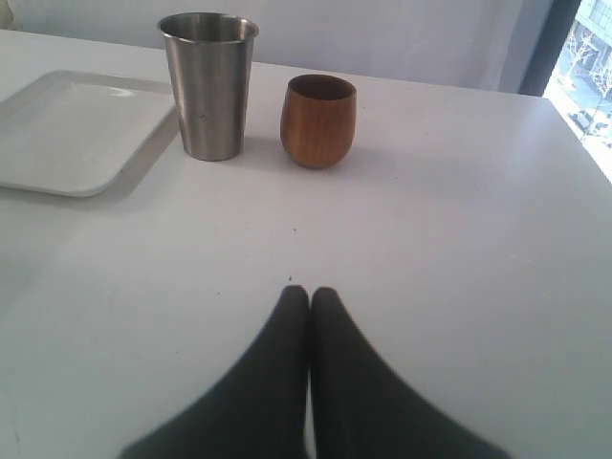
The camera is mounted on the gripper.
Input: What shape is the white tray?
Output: The white tray is a shallow rectangle with rounded corners.
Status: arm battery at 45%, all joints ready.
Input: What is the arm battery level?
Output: The arm battery is at 45%.
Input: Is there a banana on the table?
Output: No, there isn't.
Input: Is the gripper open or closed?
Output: It looks closed.
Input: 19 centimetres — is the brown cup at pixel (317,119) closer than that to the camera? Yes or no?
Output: no
